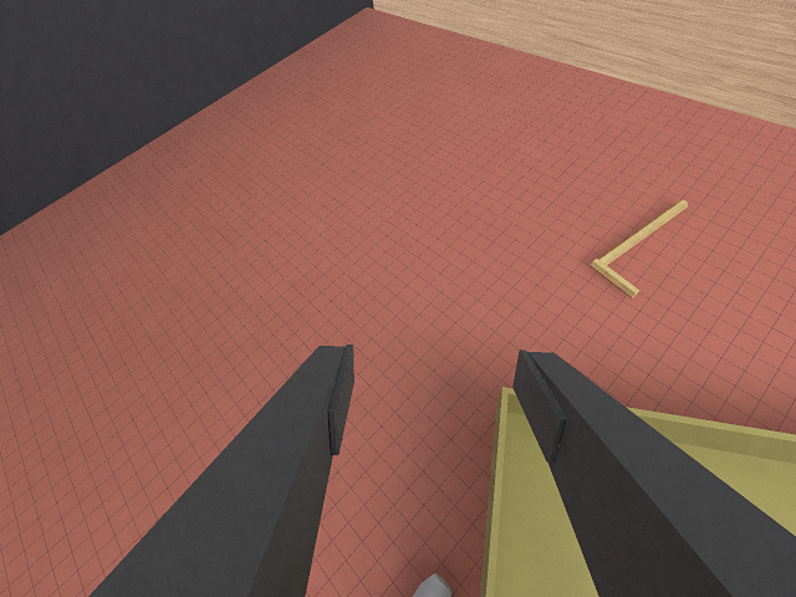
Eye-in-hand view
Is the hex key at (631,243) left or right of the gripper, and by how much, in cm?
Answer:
right by 13.9 cm
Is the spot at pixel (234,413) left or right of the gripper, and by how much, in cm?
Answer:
left by 11.3 cm
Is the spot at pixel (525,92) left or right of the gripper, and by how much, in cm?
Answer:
right by 10.6 cm
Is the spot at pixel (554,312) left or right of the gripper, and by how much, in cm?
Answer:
right by 8.6 cm
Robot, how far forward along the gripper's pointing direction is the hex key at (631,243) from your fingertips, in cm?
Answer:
14.8 cm
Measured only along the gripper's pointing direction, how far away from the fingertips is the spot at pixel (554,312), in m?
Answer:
0.121 m
